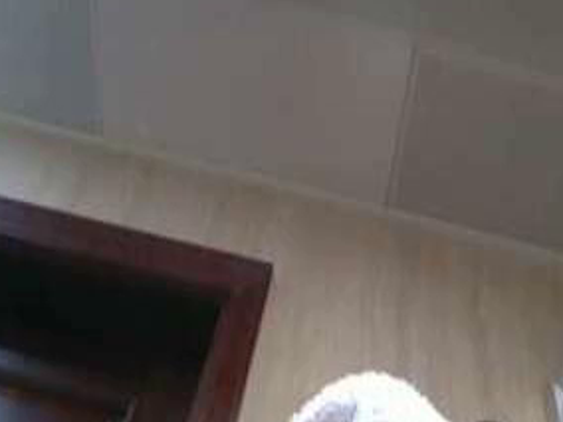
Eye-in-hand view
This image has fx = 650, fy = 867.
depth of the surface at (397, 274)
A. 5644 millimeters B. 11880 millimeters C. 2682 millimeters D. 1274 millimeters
D.
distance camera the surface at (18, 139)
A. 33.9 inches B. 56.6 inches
B.
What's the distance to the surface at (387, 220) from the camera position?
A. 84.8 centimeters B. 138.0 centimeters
B.
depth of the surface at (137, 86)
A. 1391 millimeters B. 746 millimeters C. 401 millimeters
A.
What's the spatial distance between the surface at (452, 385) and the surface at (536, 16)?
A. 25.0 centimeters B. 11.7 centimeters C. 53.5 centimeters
C.
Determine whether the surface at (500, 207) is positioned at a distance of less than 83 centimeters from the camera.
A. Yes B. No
B.
